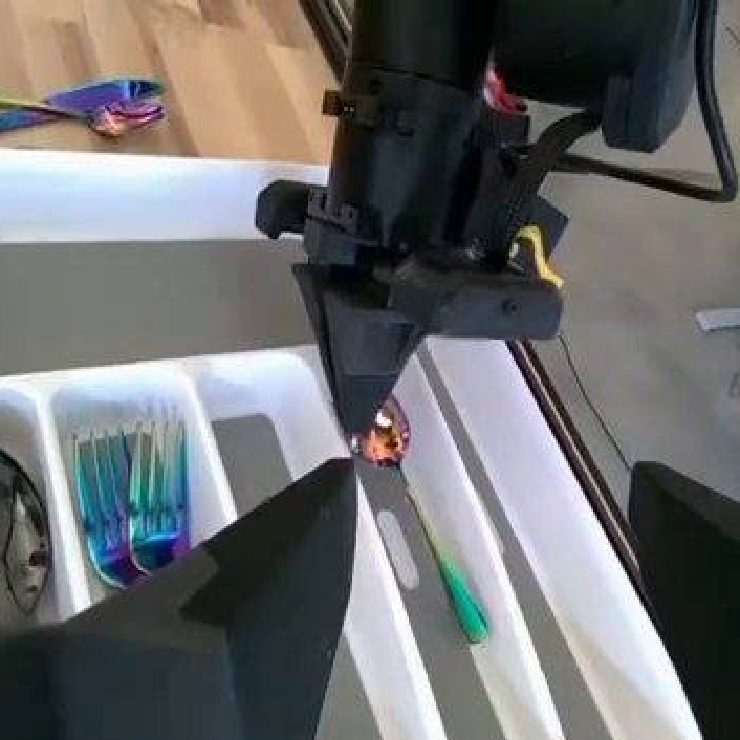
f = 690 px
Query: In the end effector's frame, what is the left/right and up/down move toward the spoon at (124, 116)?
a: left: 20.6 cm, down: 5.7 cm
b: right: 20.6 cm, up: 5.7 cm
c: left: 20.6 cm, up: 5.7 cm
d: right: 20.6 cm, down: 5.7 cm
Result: c
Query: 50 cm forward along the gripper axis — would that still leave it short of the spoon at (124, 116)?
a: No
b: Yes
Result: a
